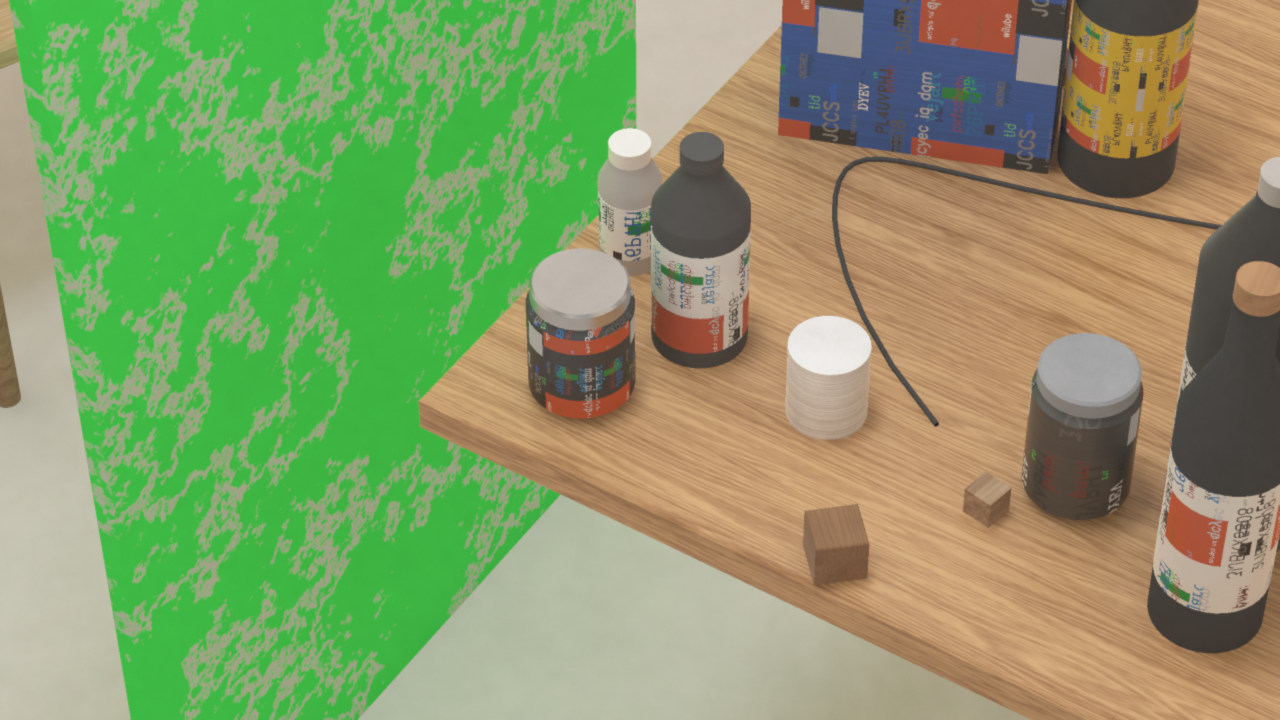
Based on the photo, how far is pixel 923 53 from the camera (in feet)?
8.31

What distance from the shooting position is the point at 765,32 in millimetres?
3994

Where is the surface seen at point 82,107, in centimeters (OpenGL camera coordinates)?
(-39.8, 18.0, -248.1)

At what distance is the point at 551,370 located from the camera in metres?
2.38

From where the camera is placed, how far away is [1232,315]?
2092 millimetres

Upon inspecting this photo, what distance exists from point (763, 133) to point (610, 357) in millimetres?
323

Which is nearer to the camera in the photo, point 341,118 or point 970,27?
point 970,27

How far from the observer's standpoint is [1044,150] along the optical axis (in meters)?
2.57

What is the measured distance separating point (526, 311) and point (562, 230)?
88.0 cm

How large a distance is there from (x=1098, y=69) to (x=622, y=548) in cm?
107.8

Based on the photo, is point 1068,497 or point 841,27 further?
point 841,27

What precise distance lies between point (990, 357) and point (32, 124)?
2.290ft

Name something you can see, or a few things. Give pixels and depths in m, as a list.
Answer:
- bottle [700,259]: 2.371 m
- block [987,499]: 2.326 m

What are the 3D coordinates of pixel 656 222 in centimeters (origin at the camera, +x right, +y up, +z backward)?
(1.1, 9.4, -237.2)

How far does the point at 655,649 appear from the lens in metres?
3.34

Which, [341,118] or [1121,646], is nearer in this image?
[1121,646]

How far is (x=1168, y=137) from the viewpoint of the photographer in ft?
8.34

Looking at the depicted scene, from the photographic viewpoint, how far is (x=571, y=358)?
236.3 cm
